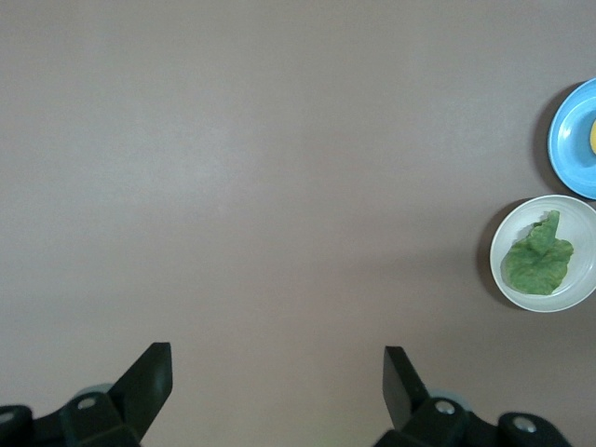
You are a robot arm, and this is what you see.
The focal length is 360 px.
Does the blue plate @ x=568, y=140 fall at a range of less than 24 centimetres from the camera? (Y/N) N.
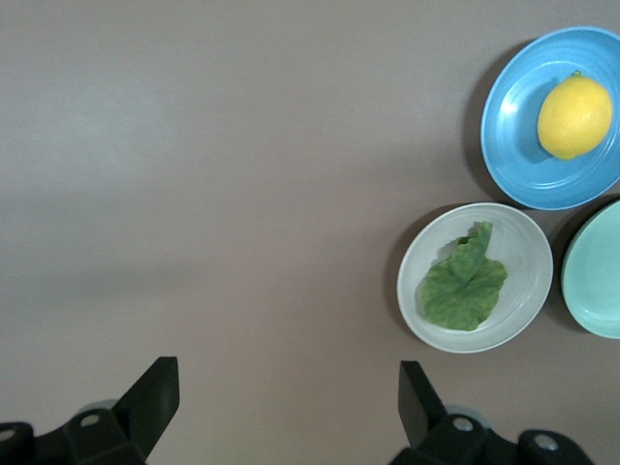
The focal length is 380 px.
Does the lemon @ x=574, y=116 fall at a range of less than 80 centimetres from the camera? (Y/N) Y.
